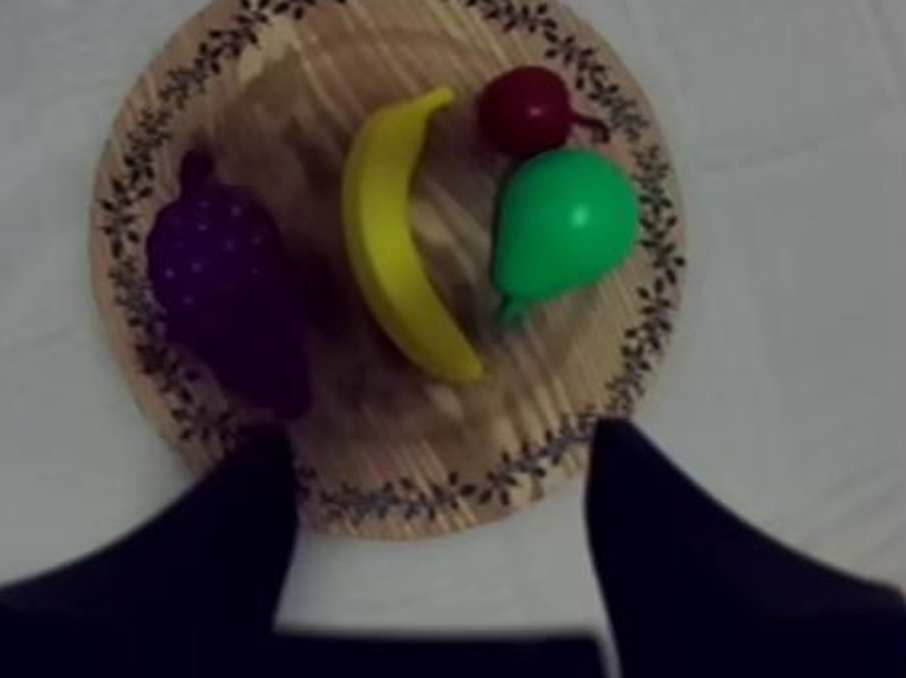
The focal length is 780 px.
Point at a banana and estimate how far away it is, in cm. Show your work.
Location: (406, 238)
Edges: (392, 105), (419, 369)
Size in pixels = √((419 - 392)² + (369 - 105)²) = 265 px
Actual size ≈ 12.7 cm
Depth = focal length × actual size / size in pixels = 780 × 12.7 / 265 = 37.4 cm
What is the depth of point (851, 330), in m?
0.449
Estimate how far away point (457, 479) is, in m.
0.381
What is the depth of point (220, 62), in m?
0.362
